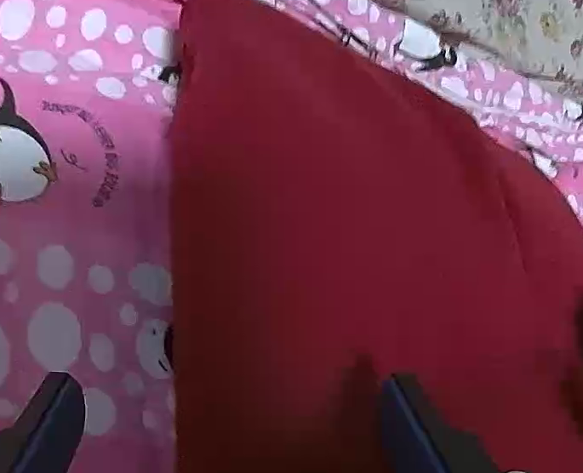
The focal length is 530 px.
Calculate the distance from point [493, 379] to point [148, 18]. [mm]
Just about 220 mm.
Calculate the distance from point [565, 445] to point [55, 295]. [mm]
Just about 168 mm.
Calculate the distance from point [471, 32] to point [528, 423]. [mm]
Just about 273 mm.
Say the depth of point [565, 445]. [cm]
It's about 13.9 cm away.
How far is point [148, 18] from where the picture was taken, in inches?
Depth: 9.3 in.
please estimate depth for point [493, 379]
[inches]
5.6 in or so.
